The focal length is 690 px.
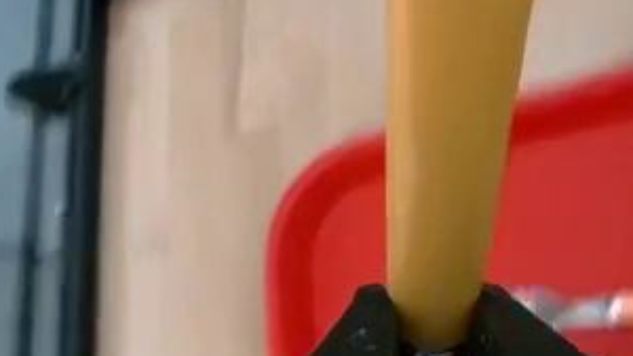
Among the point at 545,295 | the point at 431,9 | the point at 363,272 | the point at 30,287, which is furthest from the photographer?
the point at 30,287

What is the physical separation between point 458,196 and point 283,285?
1.039 ft

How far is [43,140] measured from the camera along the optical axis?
2000 millimetres

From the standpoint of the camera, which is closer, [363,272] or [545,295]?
[545,295]

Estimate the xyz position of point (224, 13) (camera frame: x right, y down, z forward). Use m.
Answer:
(-0.064, -0.117, 0.498)

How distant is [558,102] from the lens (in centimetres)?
33.4

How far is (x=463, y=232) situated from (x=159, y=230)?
1.344 ft

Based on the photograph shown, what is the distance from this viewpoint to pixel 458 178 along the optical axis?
0.250ft

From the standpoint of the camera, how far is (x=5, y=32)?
225.4 centimetres

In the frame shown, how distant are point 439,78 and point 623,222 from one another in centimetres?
28.4

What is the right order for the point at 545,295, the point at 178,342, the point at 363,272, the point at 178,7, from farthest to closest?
the point at 178,7
the point at 178,342
the point at 363,272
the point at 545,295

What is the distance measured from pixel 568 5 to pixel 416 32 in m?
0.335

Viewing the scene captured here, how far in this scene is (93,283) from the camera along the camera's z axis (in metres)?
0.485

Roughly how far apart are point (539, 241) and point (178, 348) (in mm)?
234

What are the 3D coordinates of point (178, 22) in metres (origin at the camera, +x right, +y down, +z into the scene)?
(-0.100, -0.115, 0.520)

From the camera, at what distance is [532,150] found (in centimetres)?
35.0

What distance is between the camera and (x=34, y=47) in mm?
2157

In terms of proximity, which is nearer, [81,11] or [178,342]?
[178,342]

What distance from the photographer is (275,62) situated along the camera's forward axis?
18.20 inches

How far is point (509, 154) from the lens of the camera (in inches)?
14.04

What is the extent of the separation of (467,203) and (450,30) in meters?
0.022

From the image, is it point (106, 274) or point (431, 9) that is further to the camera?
point (106, 274)

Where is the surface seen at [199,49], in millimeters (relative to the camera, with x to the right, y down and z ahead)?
(-82, -92, 501)
